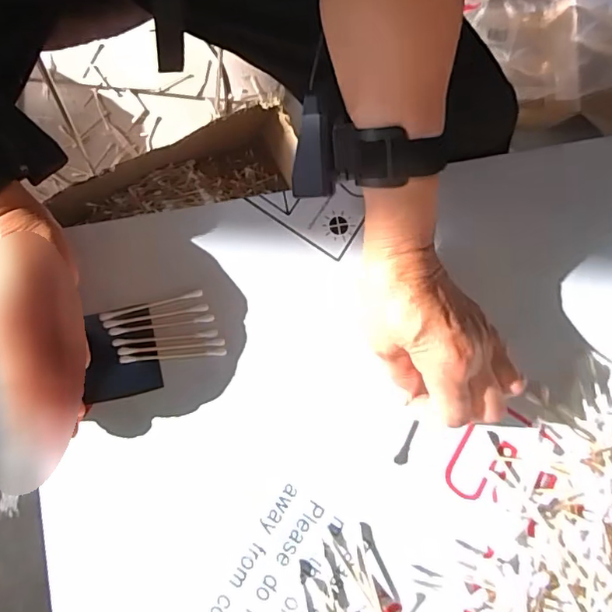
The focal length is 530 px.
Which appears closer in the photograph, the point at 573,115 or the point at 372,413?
the point at 372,413

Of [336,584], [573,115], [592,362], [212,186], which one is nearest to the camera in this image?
[336,584]

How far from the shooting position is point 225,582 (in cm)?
36.4

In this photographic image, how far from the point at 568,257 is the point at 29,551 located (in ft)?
1.41

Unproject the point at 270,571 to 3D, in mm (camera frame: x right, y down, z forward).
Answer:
(-27, 170, 369)

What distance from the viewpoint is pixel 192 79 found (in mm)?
827

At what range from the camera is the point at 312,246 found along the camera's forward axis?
39.2 centimetres

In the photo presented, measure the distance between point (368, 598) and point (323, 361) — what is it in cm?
15.0

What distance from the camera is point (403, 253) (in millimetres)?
330

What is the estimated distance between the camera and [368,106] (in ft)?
0.99

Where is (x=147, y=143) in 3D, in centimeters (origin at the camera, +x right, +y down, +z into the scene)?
(-26.1, -26.7, 81.0)

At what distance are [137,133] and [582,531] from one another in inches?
29.29

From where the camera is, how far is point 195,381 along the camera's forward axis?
368 millimetres

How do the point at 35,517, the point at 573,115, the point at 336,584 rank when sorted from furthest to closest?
the point at 573,115
the point at 336,584
the point at 35,517

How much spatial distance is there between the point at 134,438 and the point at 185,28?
31.9cm

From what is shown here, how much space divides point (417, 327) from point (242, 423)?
0.447 ft

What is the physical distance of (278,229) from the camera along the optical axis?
38.7 centimetres

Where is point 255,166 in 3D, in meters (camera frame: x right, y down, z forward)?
(-0.084, -0.226, 0.824)

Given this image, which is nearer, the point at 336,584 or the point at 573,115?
the point at 336,584

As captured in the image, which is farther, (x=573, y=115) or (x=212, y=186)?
(x=573, y=115)

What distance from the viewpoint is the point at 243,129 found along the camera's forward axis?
29.06 inches

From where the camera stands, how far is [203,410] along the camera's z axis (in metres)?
0.37

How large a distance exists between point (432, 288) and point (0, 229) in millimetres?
267
